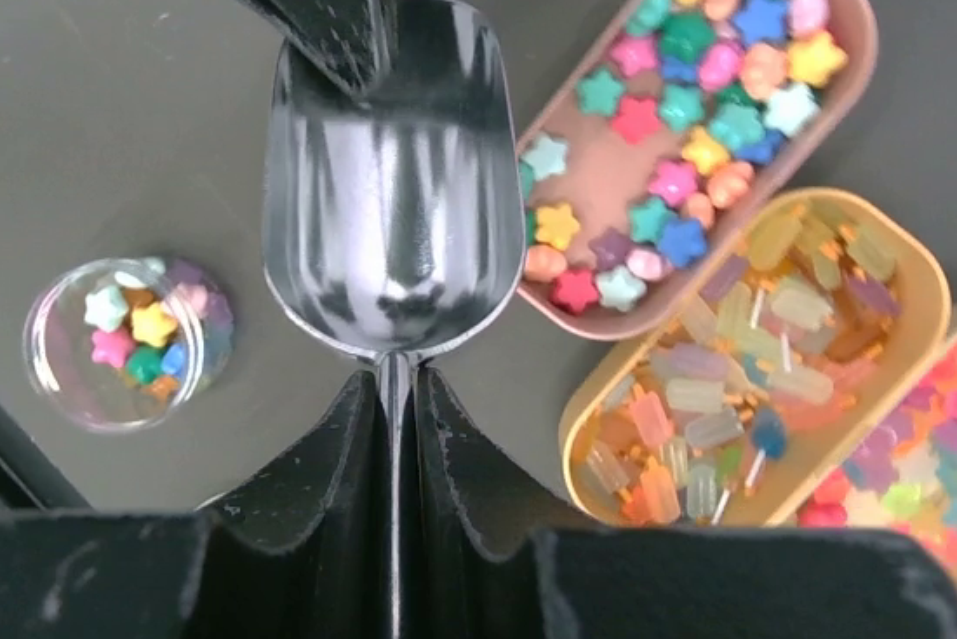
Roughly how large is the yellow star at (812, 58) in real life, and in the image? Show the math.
Actual size ~ 2.2 cm
Edges: (795, 41), (831, 77)
Apparent size = sqrt((831 - 795)**2 + (77 - 41)**2) = 51 px
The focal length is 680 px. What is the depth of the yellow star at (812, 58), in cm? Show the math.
Depth = focal length * actual size / apparent size = 680 * 2.2 / 51 = 29.3 cm
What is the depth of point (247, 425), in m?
0.383
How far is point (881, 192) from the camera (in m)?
0.334
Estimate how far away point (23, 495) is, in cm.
40.8
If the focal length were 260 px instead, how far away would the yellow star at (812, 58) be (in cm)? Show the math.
Depth = focal length * actual size / apparent size = 260 * 2.2 / 51 = 11.2 cm
